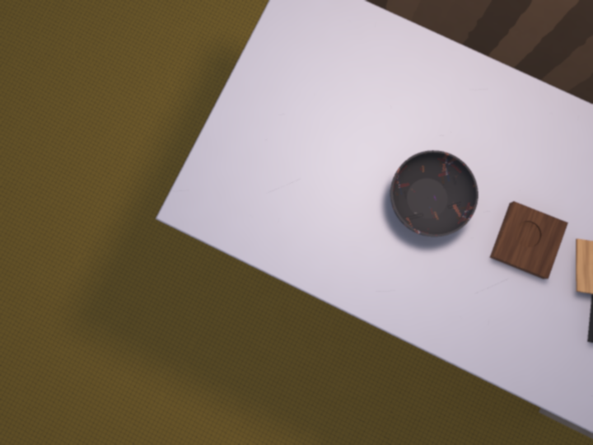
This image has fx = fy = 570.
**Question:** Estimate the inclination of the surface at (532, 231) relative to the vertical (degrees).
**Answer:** 90

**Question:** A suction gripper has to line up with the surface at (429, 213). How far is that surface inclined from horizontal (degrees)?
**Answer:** 1

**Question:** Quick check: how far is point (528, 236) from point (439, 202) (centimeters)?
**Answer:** 15.6

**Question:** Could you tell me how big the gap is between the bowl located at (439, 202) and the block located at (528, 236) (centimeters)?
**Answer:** 6.7

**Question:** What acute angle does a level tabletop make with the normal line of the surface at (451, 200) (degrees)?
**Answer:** 56

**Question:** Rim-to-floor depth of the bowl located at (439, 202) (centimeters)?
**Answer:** 5.2

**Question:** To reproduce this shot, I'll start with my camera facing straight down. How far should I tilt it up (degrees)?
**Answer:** 7

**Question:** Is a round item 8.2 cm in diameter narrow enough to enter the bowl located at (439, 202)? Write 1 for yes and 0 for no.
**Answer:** 1

